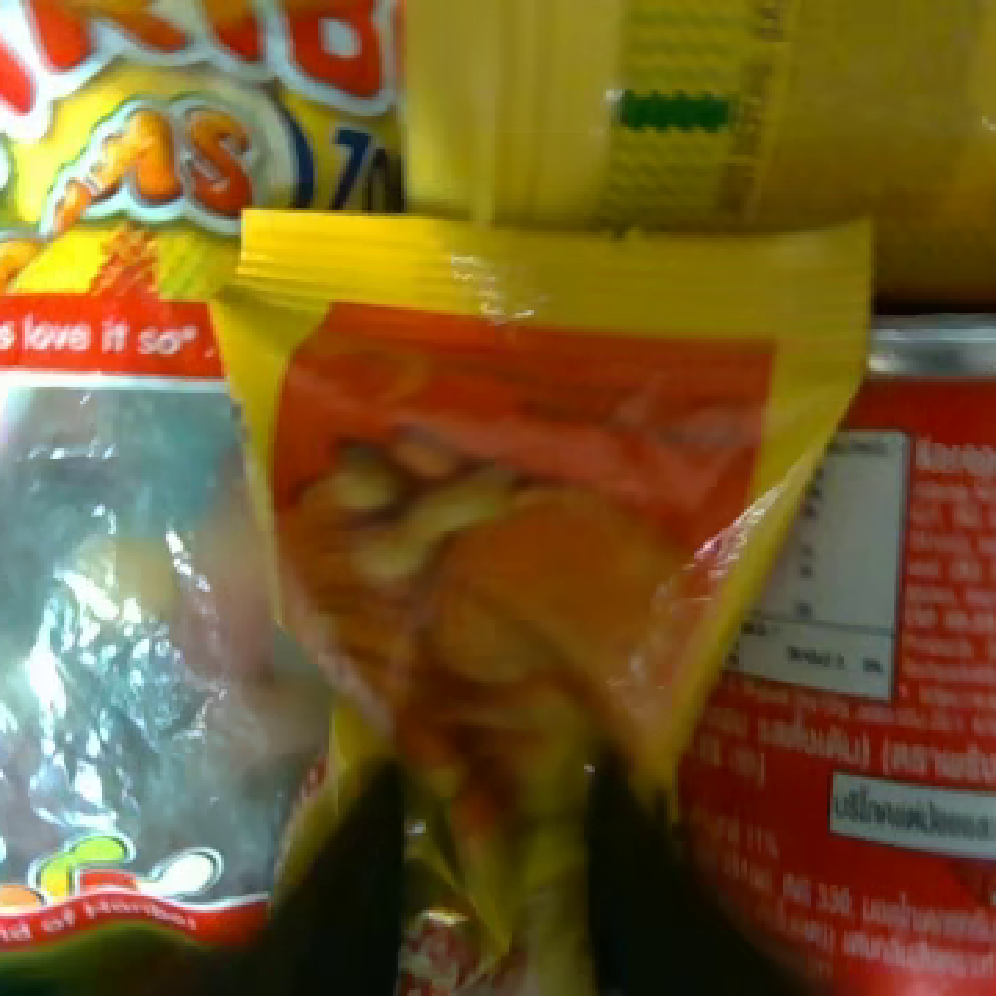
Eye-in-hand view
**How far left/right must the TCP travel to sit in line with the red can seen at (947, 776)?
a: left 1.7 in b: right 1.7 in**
b

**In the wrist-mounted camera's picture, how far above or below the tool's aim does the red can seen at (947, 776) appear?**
up 0.5 in

